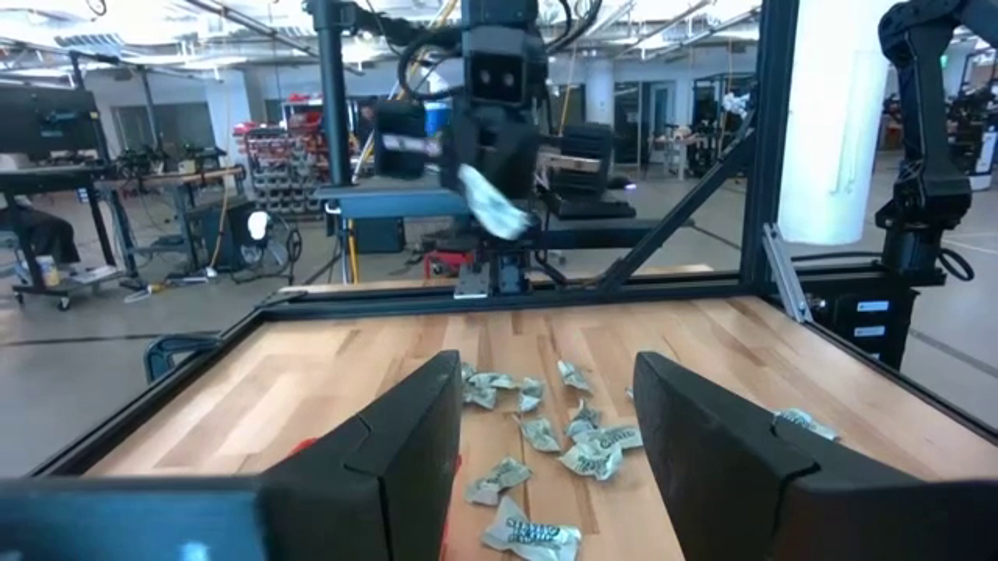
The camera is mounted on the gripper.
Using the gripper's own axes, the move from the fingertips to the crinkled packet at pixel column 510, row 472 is 1 centimeter left, 20 centimeters down and 21 centimeters forward.
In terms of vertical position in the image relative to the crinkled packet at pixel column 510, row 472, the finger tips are further up.
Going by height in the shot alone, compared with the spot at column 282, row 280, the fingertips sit lower.
